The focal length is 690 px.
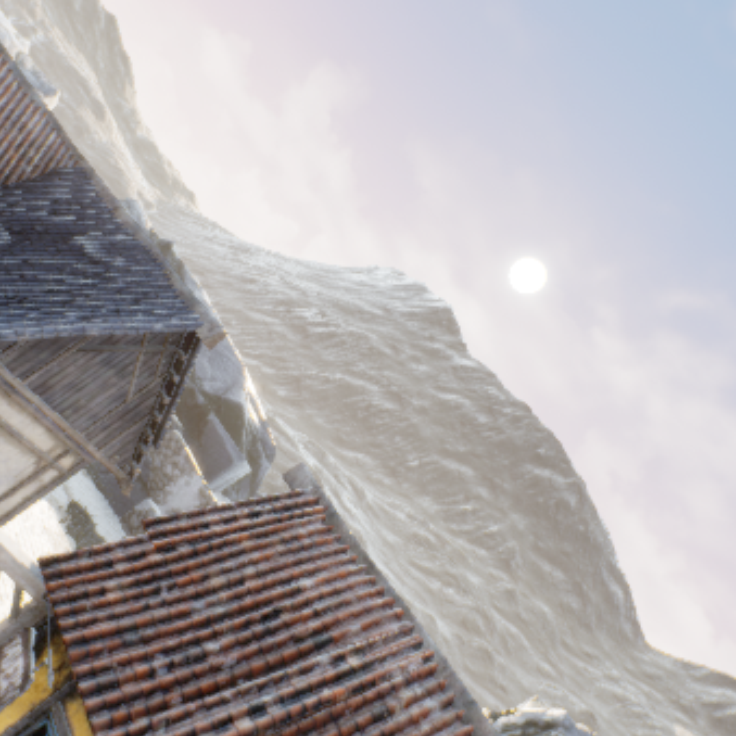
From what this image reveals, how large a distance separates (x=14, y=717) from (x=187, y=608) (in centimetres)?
193

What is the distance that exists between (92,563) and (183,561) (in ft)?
3.39

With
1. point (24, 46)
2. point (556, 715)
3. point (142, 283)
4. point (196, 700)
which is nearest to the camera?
point (196, 700)

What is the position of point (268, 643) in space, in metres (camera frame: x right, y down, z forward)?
(-1.13, 3.00, 7.78)

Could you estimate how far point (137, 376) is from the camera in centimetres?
1194

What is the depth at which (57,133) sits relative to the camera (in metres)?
15.3

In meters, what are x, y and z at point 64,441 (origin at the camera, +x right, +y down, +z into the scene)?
(-5.24, 1.23, 11.75)

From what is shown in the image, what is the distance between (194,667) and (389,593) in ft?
8.57

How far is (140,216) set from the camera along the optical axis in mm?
32551

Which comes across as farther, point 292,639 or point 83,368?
point 83,368

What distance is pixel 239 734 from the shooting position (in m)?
6.69

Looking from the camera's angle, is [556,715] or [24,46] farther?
[24,46]

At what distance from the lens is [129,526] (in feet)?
75.8

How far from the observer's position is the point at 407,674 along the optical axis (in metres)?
8.03

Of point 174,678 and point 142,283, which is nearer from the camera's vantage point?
point 174,678

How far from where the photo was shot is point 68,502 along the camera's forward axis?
65.0 feet

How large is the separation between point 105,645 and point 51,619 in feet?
3.19

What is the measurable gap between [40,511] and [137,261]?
8368 millimetres

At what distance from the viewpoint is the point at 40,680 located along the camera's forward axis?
725cm

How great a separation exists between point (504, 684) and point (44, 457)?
6169cm

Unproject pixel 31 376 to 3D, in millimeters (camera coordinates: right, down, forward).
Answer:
(-5314, 112, 10702)

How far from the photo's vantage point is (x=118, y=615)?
7.40 meters

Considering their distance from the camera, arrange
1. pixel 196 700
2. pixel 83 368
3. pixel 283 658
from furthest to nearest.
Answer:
1. pixel 83 368
2. pixel 283 658
3. pixel 196 700
